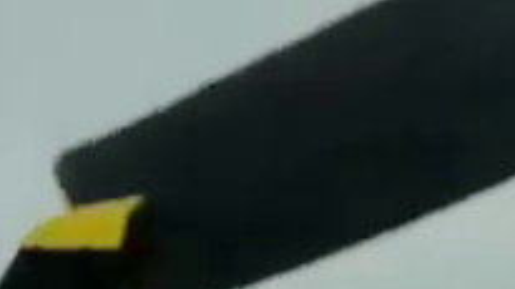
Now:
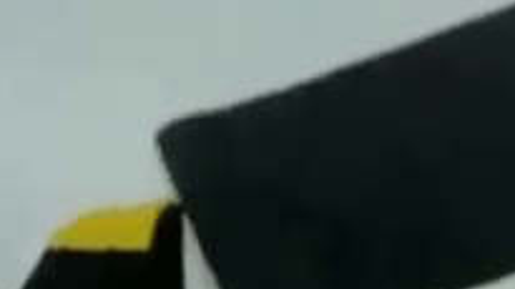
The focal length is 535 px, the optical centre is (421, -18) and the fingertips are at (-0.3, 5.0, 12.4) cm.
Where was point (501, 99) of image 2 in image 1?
[334, 101]
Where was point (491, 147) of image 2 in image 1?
[325, 142]
